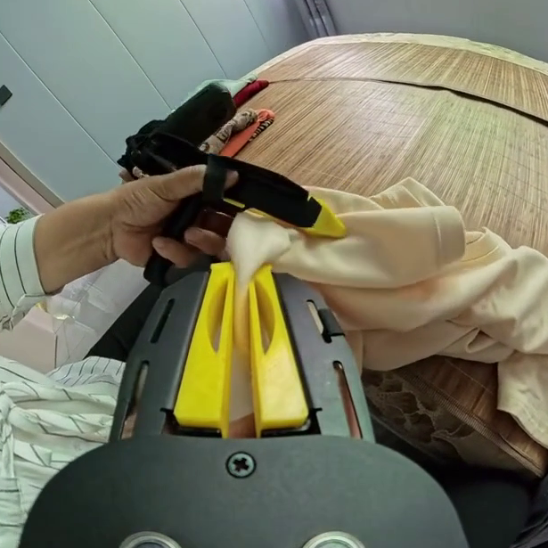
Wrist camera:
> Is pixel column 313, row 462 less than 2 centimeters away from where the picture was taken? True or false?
false
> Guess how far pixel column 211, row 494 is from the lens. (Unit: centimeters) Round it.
4 centimeters
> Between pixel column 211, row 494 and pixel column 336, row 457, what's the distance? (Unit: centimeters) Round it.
3 centimeters
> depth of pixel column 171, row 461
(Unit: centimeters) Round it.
4 centimeters
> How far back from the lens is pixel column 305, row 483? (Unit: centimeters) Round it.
4 centimeters
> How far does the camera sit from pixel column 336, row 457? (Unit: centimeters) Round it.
5 centimeters
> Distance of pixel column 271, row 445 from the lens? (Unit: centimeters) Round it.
5 centimeters
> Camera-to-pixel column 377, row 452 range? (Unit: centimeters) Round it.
5 centimeters
